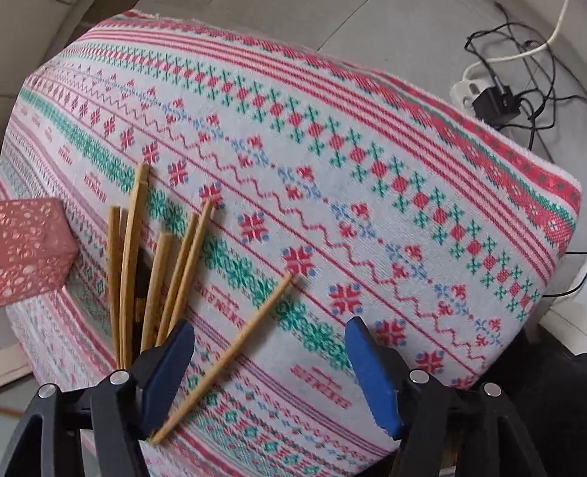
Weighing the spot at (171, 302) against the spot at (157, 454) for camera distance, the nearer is the spot at (171, 302).
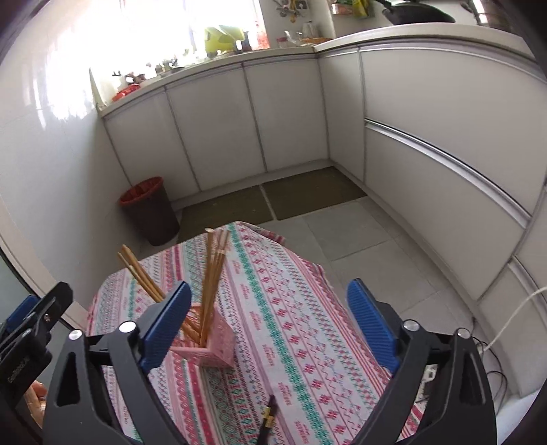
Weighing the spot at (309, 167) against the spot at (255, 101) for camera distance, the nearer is the spot at (255, 101).
